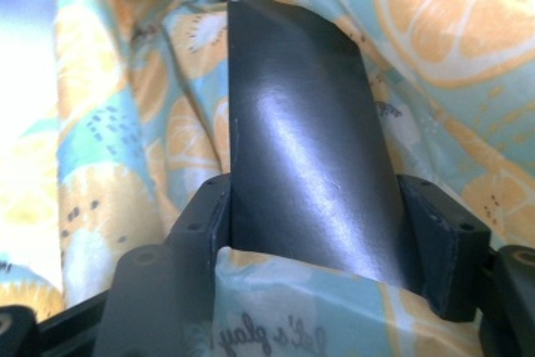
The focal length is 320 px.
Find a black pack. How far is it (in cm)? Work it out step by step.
Position in the image: (306, 134)
Edge pixels: (231, 147), (384, 145)
Size in the image = sqrt((384 - 231)**2 + (147 - 145)**2) = 153 px
True size ~ 4.6 cm
Depth = focal length * true size / size in the image = 320 * 4.6 / 153 = 9.6 cm
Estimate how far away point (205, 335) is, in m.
0.069
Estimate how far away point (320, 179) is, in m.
0.088
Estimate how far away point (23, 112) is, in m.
0.174
